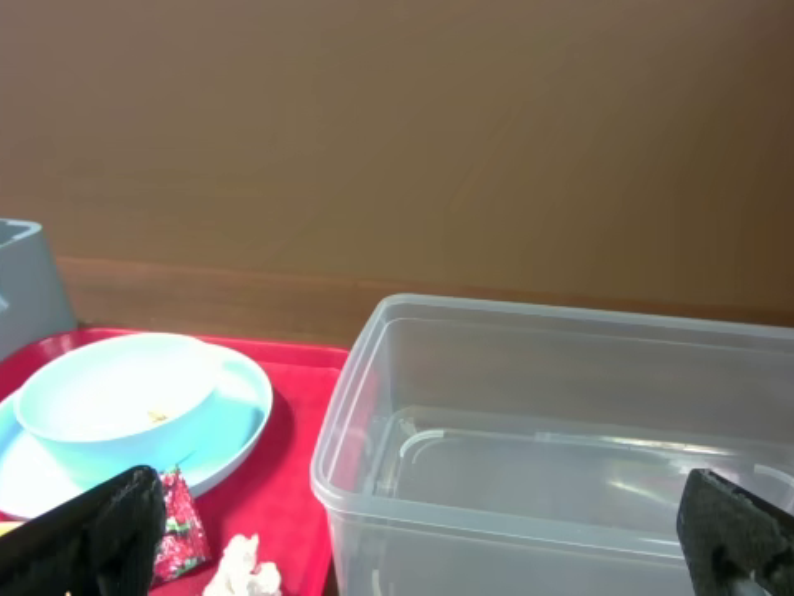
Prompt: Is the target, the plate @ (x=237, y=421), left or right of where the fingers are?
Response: left

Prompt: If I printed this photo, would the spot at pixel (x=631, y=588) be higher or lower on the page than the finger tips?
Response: Lower.

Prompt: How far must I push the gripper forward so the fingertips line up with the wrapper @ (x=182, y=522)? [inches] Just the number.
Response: 5.5

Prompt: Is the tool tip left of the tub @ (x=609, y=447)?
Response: Yes.

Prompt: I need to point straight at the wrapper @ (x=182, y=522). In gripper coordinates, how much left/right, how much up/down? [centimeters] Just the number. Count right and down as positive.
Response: (-13.1, 16.2)

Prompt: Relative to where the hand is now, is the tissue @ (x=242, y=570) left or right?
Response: left

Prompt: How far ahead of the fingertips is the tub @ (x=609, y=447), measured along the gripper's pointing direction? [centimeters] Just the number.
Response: 22.6

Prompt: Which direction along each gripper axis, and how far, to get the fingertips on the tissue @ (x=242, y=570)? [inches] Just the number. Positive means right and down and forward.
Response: (-3.5, 6.3, 4.3)

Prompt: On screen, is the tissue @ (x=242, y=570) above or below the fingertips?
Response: Below.

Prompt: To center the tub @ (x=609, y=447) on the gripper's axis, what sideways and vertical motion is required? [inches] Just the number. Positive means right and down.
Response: (5.1, 7.1)

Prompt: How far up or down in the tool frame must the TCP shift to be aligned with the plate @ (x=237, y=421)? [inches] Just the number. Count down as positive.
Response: 6.5

